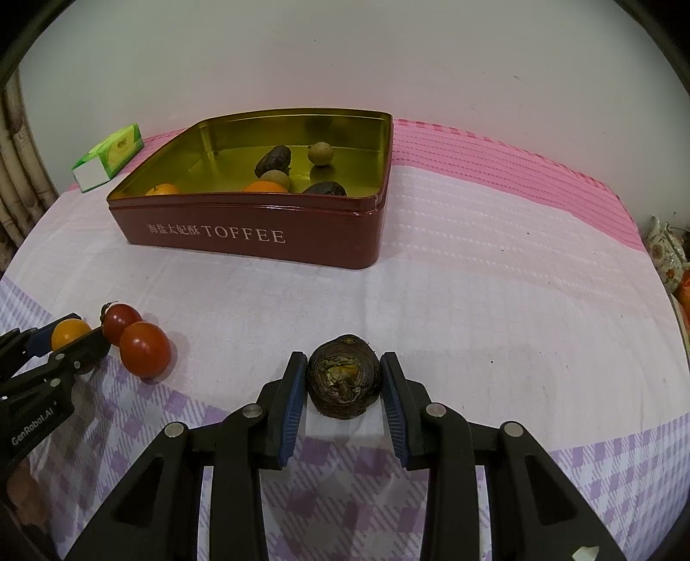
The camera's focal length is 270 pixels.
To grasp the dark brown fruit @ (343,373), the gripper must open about 32 mm.
